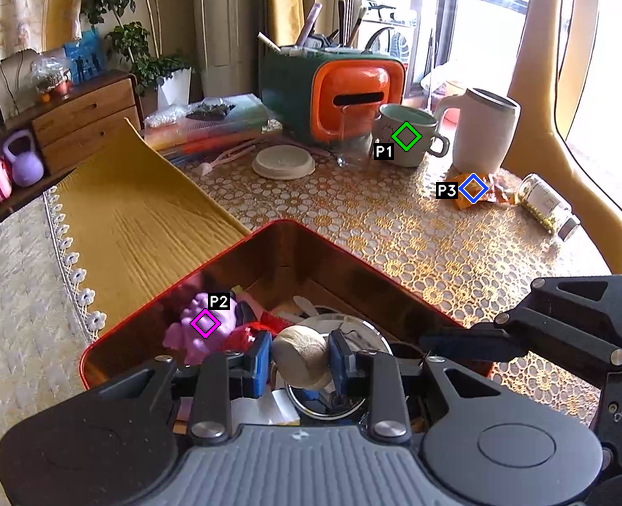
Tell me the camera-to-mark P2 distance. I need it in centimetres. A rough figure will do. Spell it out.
Seventeen centimetres.
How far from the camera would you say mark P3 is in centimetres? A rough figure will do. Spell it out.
Thirty-seven centimetres.
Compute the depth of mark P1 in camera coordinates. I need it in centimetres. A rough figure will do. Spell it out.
Thirty-nine centimetres.
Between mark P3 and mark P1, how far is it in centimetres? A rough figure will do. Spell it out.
Eleven centimetres.
